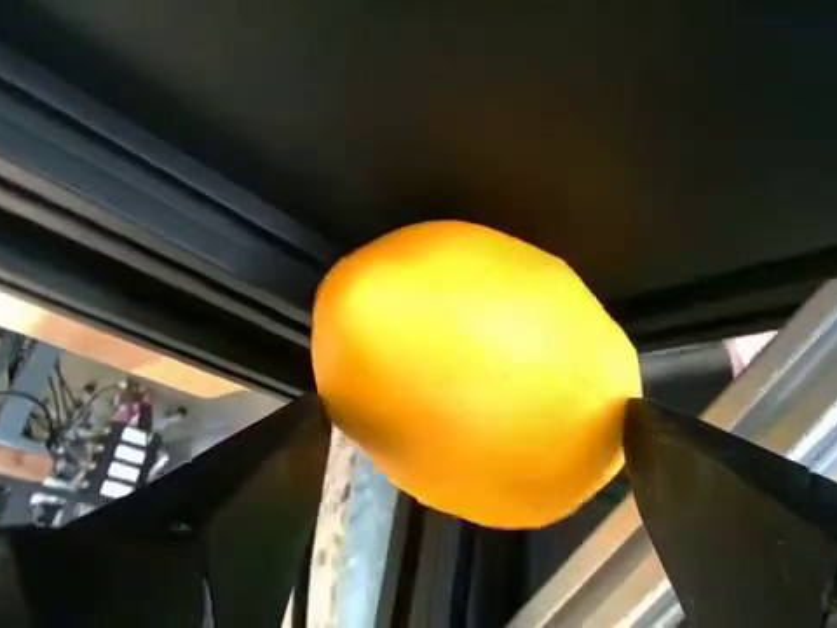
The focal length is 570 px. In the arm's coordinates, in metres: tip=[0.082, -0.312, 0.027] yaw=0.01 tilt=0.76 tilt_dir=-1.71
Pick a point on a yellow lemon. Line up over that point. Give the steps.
Yellow lemon: pixel (476, 356)
Spot straight below the gripper: (458, 418)
Gap right in the picture ≈ 0.001 m
Gap up in the picture ≈ 0.015 m
Picture right, in the arm's axes = (cos(yaw), sin(yaw)) = (cos(0.01), sin(0.01)) = (1.000, 0.010)
Picture up, in the arm's axes = (-sin(yaw), cos(yaw)) = (-0.010, 1.000)
Move = gap right * picture right + gap up * picture up = 0.001 * (1.000, 0.010) + 0.015 * (-0.010, 1.000) = (0.001, 0.015) m
Goal = tip + move = (0.082, -0.312) + (0.001, 0.015) = (0.083, -0.297) m
Distance to move = sqrt(0.001^2 + 0.015^2) = 0.015 m
Already lined up (within 0.02 m)? 0.015 < 0.02, so yes
